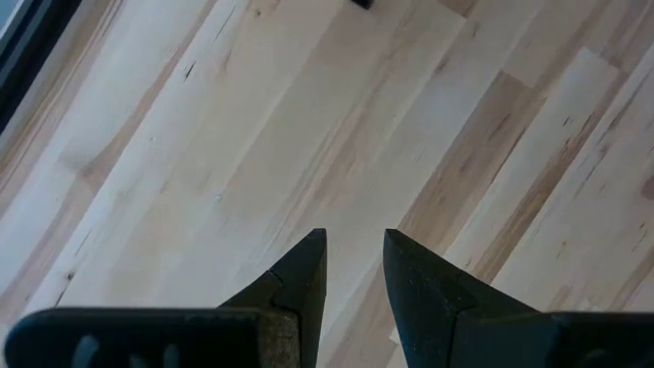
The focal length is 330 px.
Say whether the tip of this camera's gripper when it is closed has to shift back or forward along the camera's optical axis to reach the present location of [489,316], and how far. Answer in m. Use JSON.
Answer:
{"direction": "back", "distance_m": 0.053}

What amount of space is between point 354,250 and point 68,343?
0.242m

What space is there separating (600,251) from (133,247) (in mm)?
383

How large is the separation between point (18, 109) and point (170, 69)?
133 mm

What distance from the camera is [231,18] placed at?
10.58 inches

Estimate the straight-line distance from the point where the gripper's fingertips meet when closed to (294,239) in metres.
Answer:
0.168

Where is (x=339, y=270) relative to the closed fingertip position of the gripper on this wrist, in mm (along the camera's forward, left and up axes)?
(161, 1, -49)

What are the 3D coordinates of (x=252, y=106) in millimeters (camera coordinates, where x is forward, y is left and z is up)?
(270, 62, 65)

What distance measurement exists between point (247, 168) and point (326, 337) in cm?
15.4

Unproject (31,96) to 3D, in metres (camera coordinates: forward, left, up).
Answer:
(0.274, 0.250, 0.076)

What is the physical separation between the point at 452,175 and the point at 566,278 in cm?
12.5

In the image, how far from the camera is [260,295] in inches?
2.46

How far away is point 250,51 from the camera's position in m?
0.269

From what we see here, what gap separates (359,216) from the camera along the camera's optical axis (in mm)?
269

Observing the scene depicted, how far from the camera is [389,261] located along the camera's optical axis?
0.317ft

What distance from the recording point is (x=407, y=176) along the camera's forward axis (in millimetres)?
267

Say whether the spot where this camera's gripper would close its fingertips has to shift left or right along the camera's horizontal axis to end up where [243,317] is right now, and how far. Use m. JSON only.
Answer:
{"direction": "left", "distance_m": 0.019}

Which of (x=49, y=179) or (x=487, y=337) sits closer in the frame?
(x=487, y=337)

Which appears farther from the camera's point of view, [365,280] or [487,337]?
[365,280]

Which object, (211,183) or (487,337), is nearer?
(487,337)

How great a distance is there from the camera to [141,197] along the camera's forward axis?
0.274m

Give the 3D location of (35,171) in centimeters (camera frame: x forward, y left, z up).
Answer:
(27.6, 24.8, 1.3)

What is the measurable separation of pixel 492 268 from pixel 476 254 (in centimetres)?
1.7

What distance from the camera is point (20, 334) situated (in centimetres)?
3.5

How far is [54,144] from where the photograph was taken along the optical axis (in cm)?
27.5
